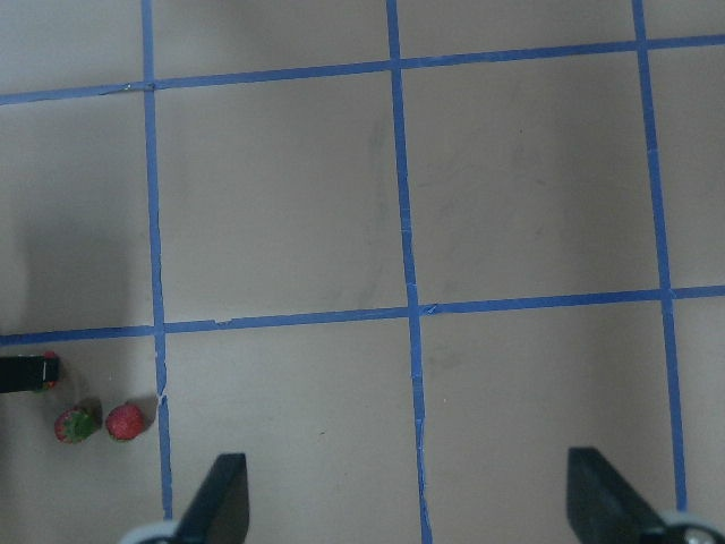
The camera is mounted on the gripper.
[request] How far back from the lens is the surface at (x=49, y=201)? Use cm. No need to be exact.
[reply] 51 cm
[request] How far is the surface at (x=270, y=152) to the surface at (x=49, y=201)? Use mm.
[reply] 221 mm
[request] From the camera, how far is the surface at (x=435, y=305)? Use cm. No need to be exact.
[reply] 49 cm
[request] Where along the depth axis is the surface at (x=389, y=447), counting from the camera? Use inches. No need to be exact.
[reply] 19 in
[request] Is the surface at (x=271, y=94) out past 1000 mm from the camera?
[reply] nope
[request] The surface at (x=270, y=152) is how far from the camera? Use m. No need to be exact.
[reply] 0.50 m
